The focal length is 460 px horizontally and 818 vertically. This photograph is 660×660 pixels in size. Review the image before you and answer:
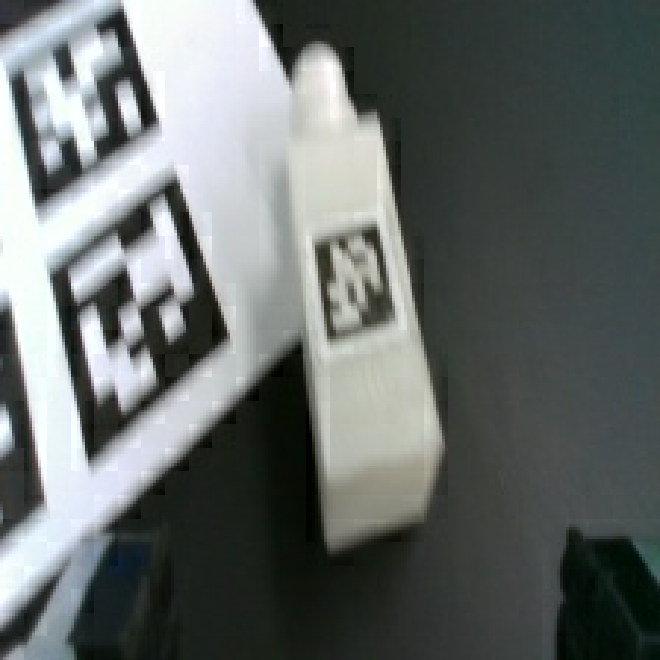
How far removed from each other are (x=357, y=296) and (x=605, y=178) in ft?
0.379

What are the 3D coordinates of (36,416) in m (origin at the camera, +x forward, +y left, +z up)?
(0.145, 0.093, -0.016)

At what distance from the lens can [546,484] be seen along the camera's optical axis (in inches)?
5.70

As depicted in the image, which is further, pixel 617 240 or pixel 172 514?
pixel 617 240

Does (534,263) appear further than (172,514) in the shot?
Yes

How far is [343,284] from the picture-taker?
0.416 feet

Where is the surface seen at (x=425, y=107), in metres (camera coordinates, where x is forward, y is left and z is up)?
(0.189, -0.037, 0.049)

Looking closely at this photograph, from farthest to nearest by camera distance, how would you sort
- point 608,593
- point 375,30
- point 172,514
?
point 375,30
point 172,514
point 608,593

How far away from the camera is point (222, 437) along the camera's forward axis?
146 mm

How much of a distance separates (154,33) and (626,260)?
0.191 metres

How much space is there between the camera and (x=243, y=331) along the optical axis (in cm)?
15.6

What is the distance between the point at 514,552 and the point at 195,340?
106 millimetres

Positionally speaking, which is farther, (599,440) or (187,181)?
(187,181)

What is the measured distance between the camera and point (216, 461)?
14.4 cm

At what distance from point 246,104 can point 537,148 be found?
0.379 ft

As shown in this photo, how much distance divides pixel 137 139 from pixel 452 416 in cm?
13.0

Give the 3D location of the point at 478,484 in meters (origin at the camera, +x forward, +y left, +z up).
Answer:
(0.144, -0.045, -0.028)

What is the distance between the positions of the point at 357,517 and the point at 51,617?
7.6 centimetres

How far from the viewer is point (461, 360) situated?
6.15 inches

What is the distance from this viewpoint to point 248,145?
17.9 centimetres

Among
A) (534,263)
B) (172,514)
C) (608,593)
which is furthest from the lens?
(534,263)

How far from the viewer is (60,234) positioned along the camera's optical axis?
166 mm

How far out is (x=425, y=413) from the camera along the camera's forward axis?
11.6 centimetres
